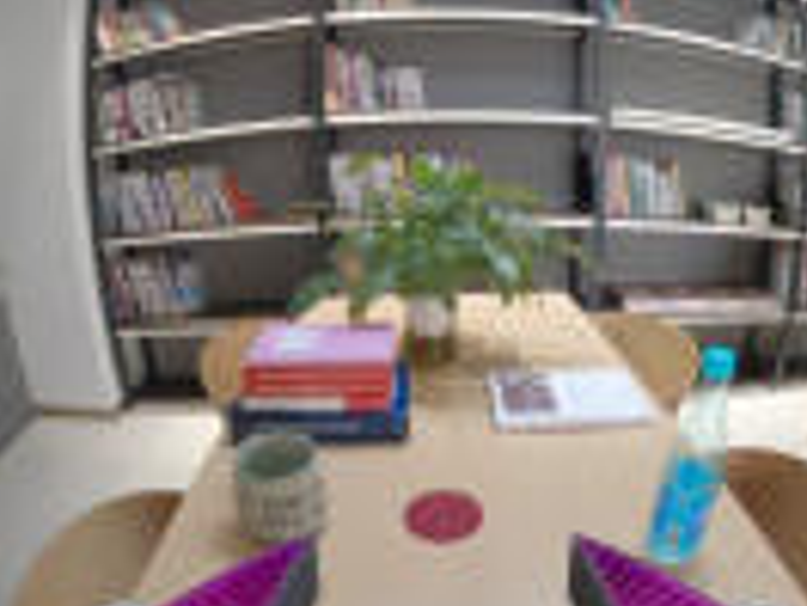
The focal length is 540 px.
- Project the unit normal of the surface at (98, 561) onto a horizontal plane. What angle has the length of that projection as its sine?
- approx. 65 deg
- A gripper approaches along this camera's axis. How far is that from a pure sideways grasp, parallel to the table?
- approx. 17 deg
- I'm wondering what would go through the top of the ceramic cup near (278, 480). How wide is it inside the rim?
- approx. 87 mm
